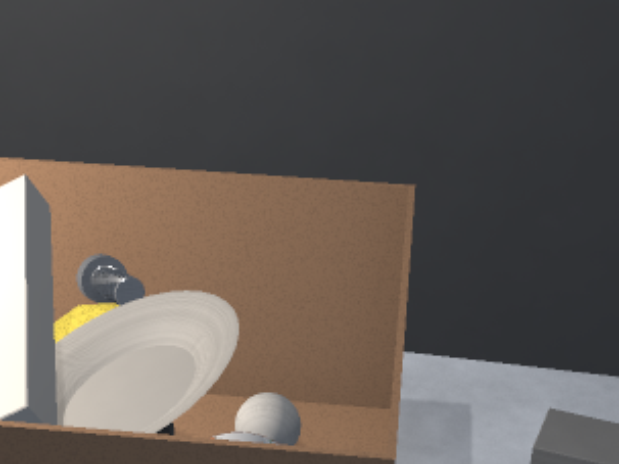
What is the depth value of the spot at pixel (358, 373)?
Maybe 37.1 in.
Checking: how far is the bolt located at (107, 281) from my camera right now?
The bolt located at (107, 281) sits about 33.7 in away.
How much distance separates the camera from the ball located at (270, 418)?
34.3 in or so.
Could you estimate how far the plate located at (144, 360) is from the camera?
Depth: 30.5 in.
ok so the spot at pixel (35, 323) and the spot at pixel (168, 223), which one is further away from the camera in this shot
It would be the spot at pixel (168, 223).
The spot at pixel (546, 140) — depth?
49.6 in.
